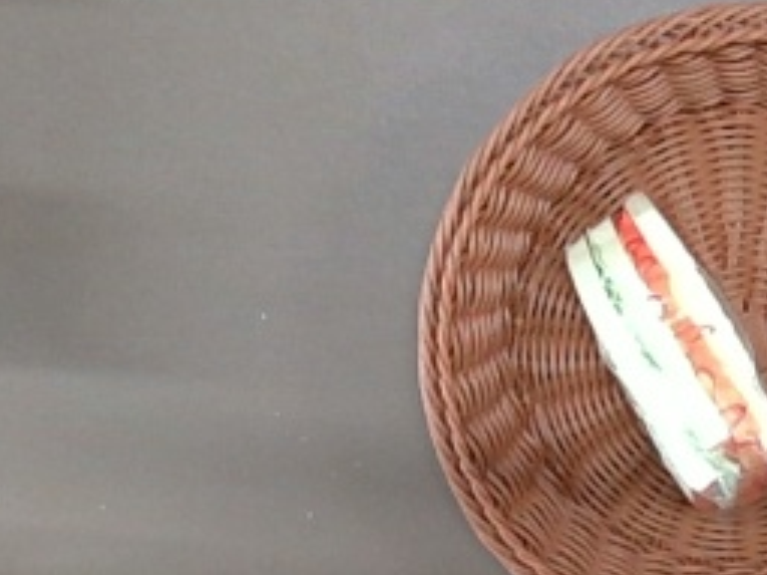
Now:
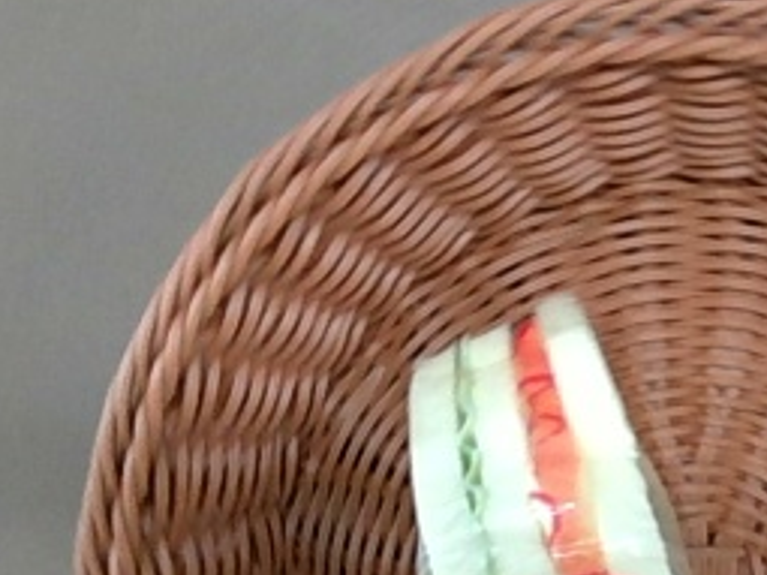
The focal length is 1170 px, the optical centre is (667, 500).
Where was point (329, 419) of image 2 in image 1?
[523, 293]
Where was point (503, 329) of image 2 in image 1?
[608, 219]
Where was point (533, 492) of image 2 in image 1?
[649, 295]
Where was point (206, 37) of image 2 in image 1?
[403, 97]
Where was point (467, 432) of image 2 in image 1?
[605, 276]
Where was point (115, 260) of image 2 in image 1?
[382, 234]
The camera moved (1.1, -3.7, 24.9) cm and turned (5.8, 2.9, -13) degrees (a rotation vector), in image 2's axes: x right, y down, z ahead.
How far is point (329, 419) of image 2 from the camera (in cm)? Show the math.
Match in image 1: (523, 293)
Lens distortion: small
Without the rotation = (523, 293) rotated by (-5.8, -2.9, 13) degrees = (502, 378)
Disparity in x = 502 - 329 = 173 px
Pixels from centre = 502 - 667 = -165 px
Depth = (focal length * move right - pixels from centre * move ahead) / disparity = (1170 * 1.1 - (-165) * 24.9) / 173 = (1287 - (-4108.5)) / 173 = 5395.5 / 173 = 31.2 cm
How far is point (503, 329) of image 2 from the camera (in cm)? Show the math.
Match in image 1: (608, 219)
Lens distortion: small
Without the rotation = (608, 219) rotated by (-5.8, -2.9, 13) degrees = (601, 328)
Disparity in x = 601 - 503 = 98 px
Pixels from centre = 601 - 667 = -66 px
Depth = (focal length * move right - pixels from centre * move ahead) / disparity = (1170 * 1.1 - (-66) * 24.9) / 98 = (1287 - (-1643.4)) / 98 = 2930.4 / 98 = 29.9 cm
